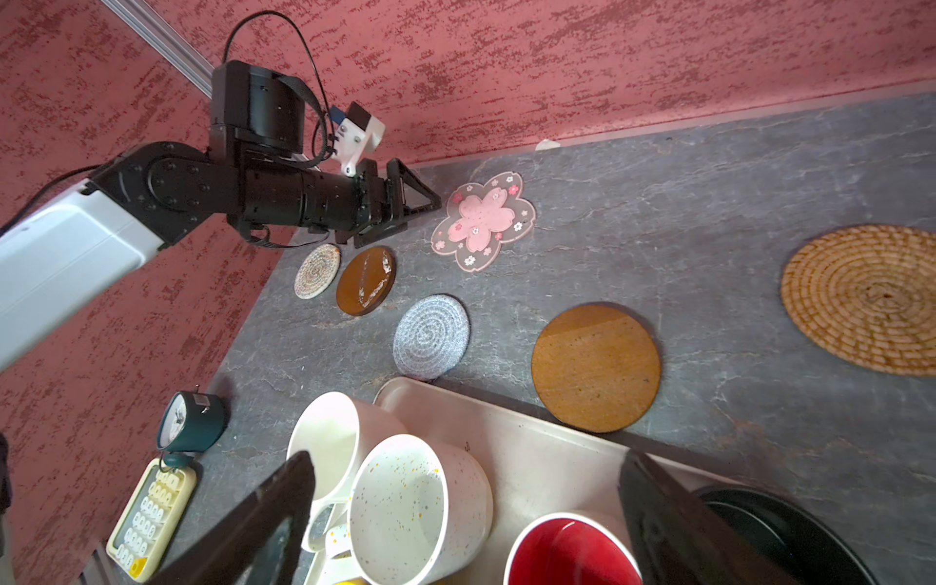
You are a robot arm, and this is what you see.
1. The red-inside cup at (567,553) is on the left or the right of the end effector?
Right
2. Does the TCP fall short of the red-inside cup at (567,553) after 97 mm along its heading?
No
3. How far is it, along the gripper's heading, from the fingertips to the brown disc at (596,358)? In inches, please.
About 7.0 in
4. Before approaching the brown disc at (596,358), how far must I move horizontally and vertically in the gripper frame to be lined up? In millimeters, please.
121 mm right, 100 mm down
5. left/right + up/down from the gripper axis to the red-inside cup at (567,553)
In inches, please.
3.1 in right, 7.5 in down
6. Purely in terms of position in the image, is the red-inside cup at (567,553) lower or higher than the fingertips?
Lower
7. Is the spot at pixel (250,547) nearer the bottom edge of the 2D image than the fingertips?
Yes
